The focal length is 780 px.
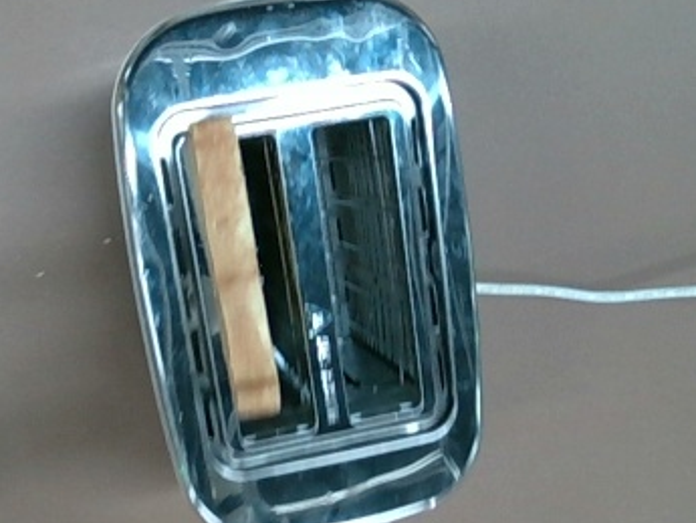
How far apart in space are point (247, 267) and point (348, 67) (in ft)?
0.325

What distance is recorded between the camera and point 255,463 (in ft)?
1.162

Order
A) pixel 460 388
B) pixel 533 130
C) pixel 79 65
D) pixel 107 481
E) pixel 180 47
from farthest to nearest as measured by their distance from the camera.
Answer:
pixel 533 130 > pixel 107 481 > pixel 79 65 > pixel 460 388 > pixel 180 47

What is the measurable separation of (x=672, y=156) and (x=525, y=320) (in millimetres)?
158

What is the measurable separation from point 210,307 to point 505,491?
0.350m

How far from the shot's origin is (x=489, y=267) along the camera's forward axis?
1.874 ft

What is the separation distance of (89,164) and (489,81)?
274mm

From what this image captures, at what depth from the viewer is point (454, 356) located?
0.375 meters

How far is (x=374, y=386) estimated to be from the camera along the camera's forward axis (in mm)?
385

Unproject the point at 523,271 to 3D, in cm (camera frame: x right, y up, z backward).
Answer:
(12.3, -0.8, -57.8)

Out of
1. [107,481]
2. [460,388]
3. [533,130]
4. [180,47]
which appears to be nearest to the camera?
[180,47]

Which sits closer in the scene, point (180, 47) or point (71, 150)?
point (180, 47)

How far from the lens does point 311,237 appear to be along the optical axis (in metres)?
0.350

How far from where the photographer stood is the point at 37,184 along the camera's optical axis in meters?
0.478

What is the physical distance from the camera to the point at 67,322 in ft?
1.617

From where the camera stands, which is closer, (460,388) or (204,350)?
(204,350)

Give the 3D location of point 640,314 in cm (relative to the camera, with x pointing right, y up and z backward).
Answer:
(21.4, -4.0, -60.8)

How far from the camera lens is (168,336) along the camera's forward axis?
0.337m

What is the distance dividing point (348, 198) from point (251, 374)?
12.1cm

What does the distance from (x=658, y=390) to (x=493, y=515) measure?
0.157 m

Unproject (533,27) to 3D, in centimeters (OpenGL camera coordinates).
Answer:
(12.3, 15.8, -55.7)

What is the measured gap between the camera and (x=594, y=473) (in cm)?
61.6

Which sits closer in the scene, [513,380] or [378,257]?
[378,257]
